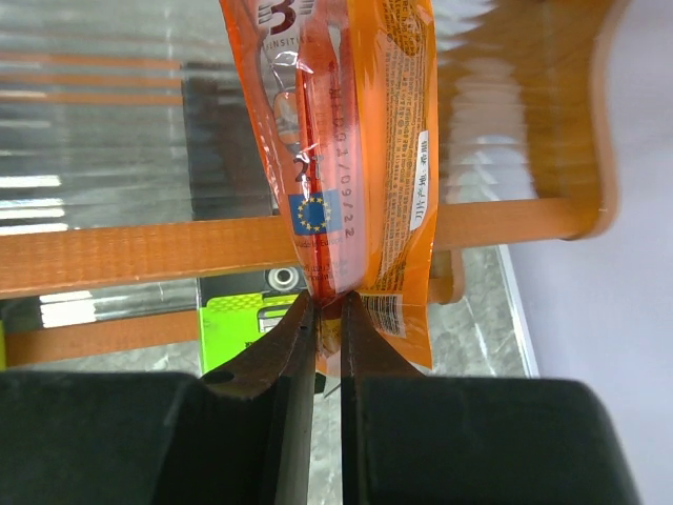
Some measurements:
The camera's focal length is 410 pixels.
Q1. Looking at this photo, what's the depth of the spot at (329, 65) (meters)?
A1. 0.104

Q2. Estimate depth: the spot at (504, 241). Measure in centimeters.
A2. 19.4

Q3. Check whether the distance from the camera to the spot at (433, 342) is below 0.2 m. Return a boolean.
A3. False

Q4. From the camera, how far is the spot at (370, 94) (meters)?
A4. 0.110

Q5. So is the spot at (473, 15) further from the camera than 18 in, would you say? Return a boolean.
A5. False

